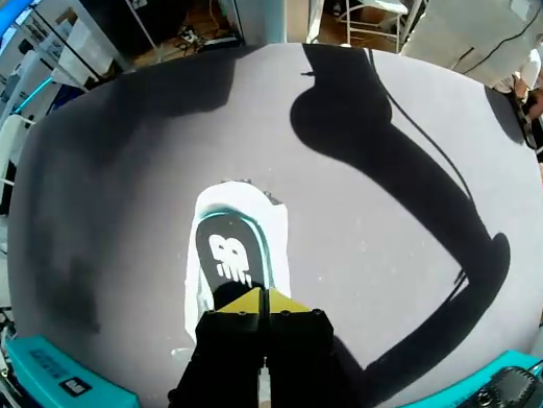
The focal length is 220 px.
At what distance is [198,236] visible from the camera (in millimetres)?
181

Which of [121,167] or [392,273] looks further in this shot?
[121,167]

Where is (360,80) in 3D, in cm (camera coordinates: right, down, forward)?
(14.9, -20.5, 30.6)

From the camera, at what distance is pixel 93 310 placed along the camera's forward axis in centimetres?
25.5

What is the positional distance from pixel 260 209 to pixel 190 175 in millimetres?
156

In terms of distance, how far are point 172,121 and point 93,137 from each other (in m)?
0.205

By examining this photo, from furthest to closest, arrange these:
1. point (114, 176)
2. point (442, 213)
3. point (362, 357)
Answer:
1. point (114, 176)
2. point (442, 213)
3. point (362, 357)

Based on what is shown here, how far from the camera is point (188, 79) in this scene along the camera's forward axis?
33.0 cm

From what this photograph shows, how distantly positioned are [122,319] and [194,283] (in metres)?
0.202

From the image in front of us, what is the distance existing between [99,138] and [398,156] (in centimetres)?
52.8

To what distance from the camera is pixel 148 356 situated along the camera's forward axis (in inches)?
9.33

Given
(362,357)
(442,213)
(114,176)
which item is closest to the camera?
(362,357)

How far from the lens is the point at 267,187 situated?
27.8cm

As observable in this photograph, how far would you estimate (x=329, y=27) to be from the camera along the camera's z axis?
1.267 metres

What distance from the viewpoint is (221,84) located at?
0.321 meters

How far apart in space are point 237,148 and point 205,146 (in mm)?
47

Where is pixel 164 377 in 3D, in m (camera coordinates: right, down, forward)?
(-0.161, 0.264, 0.228)

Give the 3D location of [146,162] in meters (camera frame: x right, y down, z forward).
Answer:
(-0.194, -0.065, 0.300)

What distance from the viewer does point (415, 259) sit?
9.62 inches

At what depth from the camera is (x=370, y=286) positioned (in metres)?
0.243

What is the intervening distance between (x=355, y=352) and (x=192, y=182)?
318mm

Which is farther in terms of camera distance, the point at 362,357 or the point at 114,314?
the point at 114,314

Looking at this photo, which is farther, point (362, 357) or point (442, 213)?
point (442, 213)
